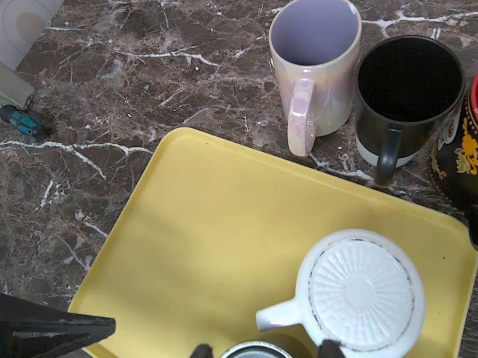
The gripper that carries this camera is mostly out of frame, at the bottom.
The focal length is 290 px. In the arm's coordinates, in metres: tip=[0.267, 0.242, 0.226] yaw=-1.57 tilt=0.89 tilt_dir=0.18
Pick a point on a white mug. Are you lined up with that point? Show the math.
White mug: at (316, 26)
Going straight down, the gripper lands at: (308, 335)
Offset right in the image ≈ 0.031 m
Offset up in the image ≈ 0.277 m
Image right, in the arm's axes = (cos(yaw), sin(yaw)) = (cos(-1.57), sin(-1.57)) = (0.001, -1.000)
Image up, in the arm's axes = (-sin(yaw), cos(yaw)) = (1.000, 0.001)
Move = offset right × image right + offset up × image up = 0.031 × (0.001, -1.000) + 0.277 × (1.000, 0.001) = (0.277, -0.031) m
Goal = tip + move = (0.267, 0.242) + (0.277, -0.031) = (0.544, 0.211) m
Length of the move = √(0.277² + (-0.031)²) = 0.279 m
Lined up (within 0.02 m)? 0.279 ≥ 0.02, so no
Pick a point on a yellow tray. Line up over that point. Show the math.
Yellow tray: at (227, 213)
Going straight down, the gripper lands at: (308, 335)
Offset right in the image ≈ -0.088 m
Offset up in the image ≈ 0.124 m
Image right, in the arm's axes = (cos(yaw), sin(yaw)) = (cos(-1.57), sin(-1.57)) = (0.001, -1.000)
Image up, in the arm's axes = (-sin(yaw), cos(yaw)) = (1.000, 0.001)
Move = offset right × image right + offset up × image up = -0.088 × (0.001, -1.000) + 0.124 × (1.000, 0.001) = (0.124, 0.088) m
Goal = tip + move = (0.267, 0.242) + (0.124, 0.088) = (0.391, 0.330) m
Length of the move = √(0.124² + 0.088²) = 0.152 m
Lined up already (within 0.02 m)? 0.152 ≥ 0.02, so no
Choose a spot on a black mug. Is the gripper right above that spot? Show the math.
Black mug: at (409, 73)
Going straight down, the gripper lands at: (308, 335)
Offset right in the image ≈ 0.116 m
Offset up in the image ≈ 0.222 m
Image right, in the arm's axes = (cos(yaw), sin(yaw)) = (cos(-1.57), sin(-1.57)) = (0.001, -1.000)
Image up, in the arm's axes = (-sin(yaw), cos(yaw)) = (1.000, 0.001)
Move = offset right × image right + offset up × image up = 0.116 × (0.001, -1.000) + 0.222 × (1.000, 0.001) = (0.222, -0.116) m
Goal = tip + move = (0.267, 0.242) + (0.222, -0.116) = (0.489, 0.126) m
Length of the move = √(0.222² + (-0.116)²) = 0.250 m
Lined up (within 0.02 m)? 0.250 ≥ 0.02, so no
